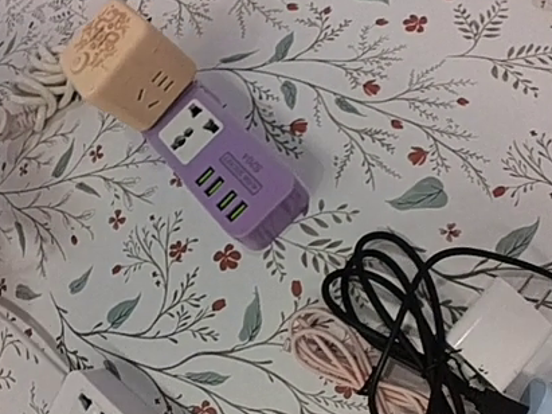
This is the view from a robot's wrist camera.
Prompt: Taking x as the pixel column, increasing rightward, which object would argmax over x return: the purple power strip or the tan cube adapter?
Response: the purple power strip

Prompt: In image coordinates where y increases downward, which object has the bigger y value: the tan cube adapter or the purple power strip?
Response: the purple power strip

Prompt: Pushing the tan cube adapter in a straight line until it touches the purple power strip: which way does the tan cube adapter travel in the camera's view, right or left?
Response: right

